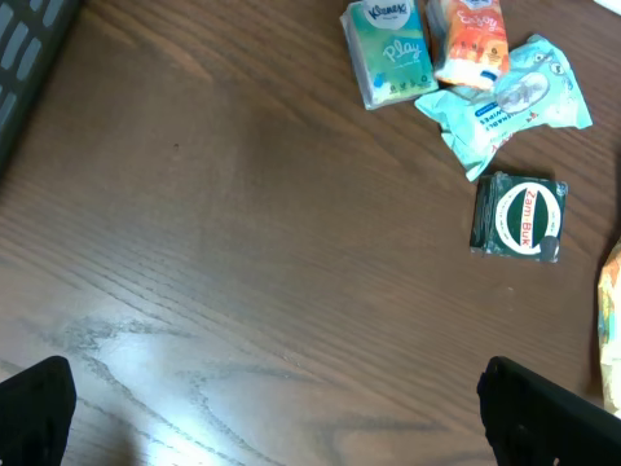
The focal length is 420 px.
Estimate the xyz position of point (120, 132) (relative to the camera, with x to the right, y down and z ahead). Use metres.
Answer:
(-0.139, -0.073, 0.296)

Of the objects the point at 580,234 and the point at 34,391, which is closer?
the point at 34,391

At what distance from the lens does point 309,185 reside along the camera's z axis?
0.33 metres

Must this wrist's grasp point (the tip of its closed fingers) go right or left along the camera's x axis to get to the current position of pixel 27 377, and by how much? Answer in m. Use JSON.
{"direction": "left", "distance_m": 0.045}

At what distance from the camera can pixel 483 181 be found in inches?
13.68

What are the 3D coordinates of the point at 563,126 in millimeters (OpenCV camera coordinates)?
(192, -82, 336)

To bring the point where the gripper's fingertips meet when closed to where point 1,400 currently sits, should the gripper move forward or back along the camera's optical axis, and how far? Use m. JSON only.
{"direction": "back", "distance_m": 0.027}

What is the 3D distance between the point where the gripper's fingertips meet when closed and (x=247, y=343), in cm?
23.5

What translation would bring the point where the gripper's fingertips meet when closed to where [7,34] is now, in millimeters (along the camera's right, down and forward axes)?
(-145, -136, 105)

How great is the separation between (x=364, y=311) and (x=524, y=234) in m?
0.14

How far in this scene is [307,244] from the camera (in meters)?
0.33

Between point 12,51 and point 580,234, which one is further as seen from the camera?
point 580,234

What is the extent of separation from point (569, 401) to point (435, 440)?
0.32 metres

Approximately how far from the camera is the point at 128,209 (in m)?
0.30

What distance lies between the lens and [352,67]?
12.99 inches

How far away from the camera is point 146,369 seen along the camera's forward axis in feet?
1.00

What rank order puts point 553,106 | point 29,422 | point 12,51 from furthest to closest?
1. point 553,106
2. point 12,51
3. point 29,422

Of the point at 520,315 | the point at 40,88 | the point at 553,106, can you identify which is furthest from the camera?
the point at 520,315

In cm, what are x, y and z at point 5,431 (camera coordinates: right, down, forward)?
(-5.3, 3.5, 6.8)

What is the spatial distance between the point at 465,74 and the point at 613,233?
0.20m

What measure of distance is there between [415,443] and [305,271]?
6.72 inches

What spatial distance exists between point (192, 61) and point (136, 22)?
48 millimetres

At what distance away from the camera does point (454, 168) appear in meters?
0.35

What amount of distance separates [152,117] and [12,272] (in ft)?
0.50

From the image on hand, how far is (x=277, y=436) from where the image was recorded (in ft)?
1.07

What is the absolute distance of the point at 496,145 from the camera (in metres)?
0.32

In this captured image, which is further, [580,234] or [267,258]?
[580,234]
